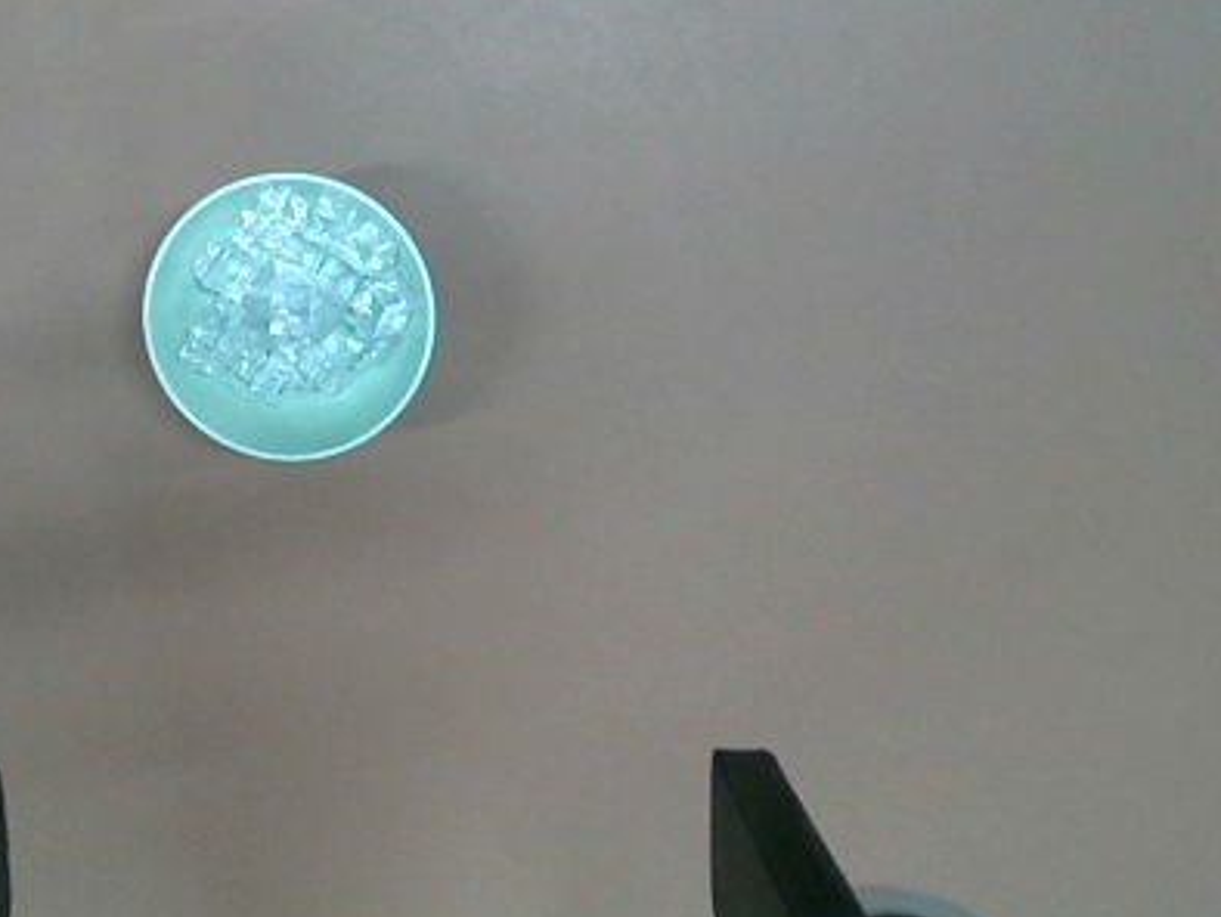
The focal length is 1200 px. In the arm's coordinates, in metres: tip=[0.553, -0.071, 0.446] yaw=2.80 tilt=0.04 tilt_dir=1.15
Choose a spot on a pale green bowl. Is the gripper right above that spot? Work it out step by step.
Pale green bowl: at (311, 425)
Going straight down, the gripper lands at: (409, 325)
Error right in the picture ≈ -0.049 m
Error up in the picture ≈ -0.049 m
Picture right, in the arm's axes = (cos(yaw), sin(yaw)) = (cos(2.80), sin(2.80)) = (-0.942, 0.335)
Picture up, in the arm's axes = (-sin(yaw), cos(yaw)) = (-0.335, -0.942)
Move = error right · picture right + error up · picture up = -0.049 · (-0.942, 0.335) + (-0.049) · (-0.335, -0.942) = (0.063, 0.030) m
Goal = tip + move = (0.553, -0.071) + (0.063, 0.030) = (0.616, -0.041) m
Length of the move = √(0.063² + 0.030²) = 0.070 m
Lined up (within 0.02 m)? 0.070 ≥ 0.02, so no
